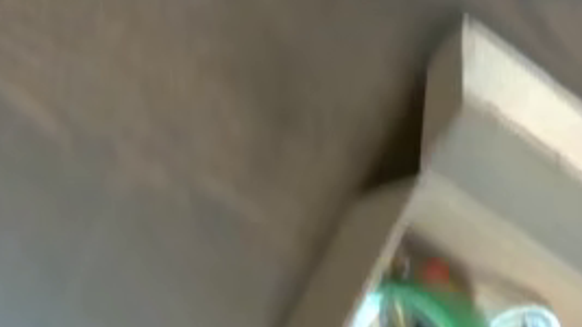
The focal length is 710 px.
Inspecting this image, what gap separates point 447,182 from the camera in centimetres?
39.2

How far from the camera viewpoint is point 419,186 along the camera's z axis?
1.281 feet

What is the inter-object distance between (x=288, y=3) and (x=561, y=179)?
0.230 meters

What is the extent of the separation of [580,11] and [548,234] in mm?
255

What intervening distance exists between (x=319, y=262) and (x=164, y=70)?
0.153m

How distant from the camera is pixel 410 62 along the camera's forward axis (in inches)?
20.19

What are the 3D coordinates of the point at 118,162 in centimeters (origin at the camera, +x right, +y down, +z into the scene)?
(-9.8, 0.0, 42.9)

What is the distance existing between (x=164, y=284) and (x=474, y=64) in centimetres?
26.2

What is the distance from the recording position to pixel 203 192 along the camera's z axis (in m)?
0.440

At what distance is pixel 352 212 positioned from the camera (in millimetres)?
465

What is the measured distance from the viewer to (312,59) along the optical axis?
48.7 cm

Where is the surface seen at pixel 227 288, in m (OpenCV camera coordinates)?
(-0.036, 0.076, 0.431)

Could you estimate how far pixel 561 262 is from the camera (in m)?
0.403

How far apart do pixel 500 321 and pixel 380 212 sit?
0.121m

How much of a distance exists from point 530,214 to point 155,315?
0.231 meters

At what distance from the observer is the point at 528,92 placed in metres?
0.498

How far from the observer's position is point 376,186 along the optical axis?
480 millimetres

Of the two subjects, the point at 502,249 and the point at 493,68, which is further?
the point at 493,68

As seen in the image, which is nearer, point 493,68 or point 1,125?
point 1,125

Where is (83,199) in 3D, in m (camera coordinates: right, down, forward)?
(-0.115, 0.021, 0.418)
